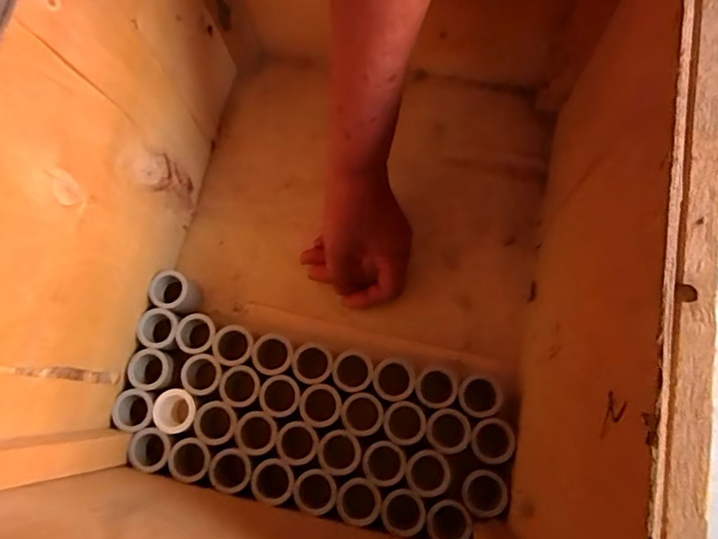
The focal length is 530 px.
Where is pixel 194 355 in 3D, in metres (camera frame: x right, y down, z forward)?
(-0.130, 0.067, 0.419)

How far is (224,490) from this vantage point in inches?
15.40

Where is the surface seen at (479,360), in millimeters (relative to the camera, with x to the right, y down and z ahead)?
(98, 74, 434)

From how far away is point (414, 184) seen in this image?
0.489 m

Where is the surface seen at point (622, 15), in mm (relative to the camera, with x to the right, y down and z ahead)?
(163, -157, 329)

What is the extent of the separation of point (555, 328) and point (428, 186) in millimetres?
190

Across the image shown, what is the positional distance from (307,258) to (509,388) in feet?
0.644

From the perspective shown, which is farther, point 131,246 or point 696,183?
point 131,246

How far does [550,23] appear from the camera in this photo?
1.356ft

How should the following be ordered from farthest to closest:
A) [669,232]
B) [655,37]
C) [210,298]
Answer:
[210,298]
[655,37]
[669,232]

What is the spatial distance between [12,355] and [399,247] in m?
0.259

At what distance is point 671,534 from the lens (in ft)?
0.595

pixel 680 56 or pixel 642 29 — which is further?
pixel 642 29

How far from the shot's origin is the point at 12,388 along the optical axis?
30.2cm

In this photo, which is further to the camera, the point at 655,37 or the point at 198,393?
the point at 198,393

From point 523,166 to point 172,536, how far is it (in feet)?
1.276

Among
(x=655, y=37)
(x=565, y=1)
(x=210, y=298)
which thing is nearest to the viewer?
(x=655, y=37)

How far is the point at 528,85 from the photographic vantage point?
488 millimetres

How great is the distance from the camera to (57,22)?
0.934ft

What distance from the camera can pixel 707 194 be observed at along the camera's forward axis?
21.1cm

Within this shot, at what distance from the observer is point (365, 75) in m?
0.324

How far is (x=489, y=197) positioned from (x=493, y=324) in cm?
11.2

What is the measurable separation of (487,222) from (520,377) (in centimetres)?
13.4
